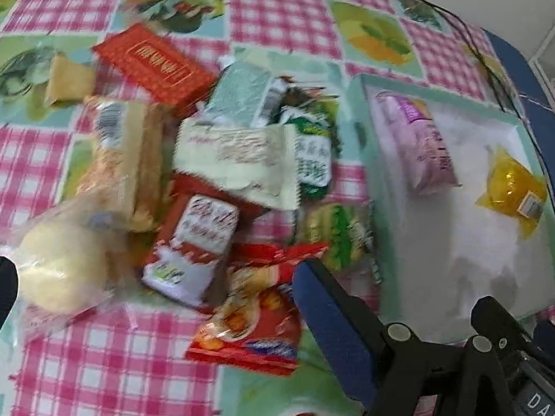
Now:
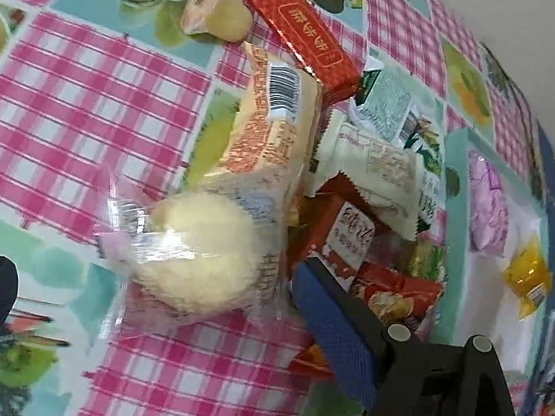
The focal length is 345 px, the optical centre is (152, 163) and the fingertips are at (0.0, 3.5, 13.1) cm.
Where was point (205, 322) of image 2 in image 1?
[91, 325]
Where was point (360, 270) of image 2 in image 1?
[226, 252]
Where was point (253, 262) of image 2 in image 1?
[82, 263]
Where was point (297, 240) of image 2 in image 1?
[154, 241]
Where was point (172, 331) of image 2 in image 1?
[67, 335]
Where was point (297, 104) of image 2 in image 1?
[121, 130]
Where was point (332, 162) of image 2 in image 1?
[183, 166]
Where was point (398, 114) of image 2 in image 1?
[254, 97]
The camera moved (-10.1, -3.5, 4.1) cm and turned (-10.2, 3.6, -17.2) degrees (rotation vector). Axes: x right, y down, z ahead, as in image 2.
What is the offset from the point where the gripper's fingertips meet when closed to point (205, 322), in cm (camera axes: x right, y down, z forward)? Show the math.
Match in image 1: (91, 325)
Lens distortion: too large to triangulate
Estimated depth ≈ 16.6 cm
Right of the camera ≈ 2.8 cm
Down from the camera ≈ 8.4 cm
From the fingertips = (right, down, depth) − fingertips = (2.8, 8.4, 16.6) − (0.0, 3.5, 13.1) = (2.8, 4.9, 3.5) cm
Between the fingers? no
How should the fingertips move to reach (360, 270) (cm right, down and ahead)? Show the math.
Match in image 1: (226, 252)
Lens distortion: too large to triangulate
Estimated depth ≈ 17.2 cm
Right of the camera ≈ 12.4 cm
Down from the camera ≈ 6.4 cm
From the fingertips = (right, down, depth) − fingertips = (12.4, 6.4, 17.2) − (0.0, 3.5, 13.1) = (12.4, 2.9, 4.1) cm
Between the fingers? no
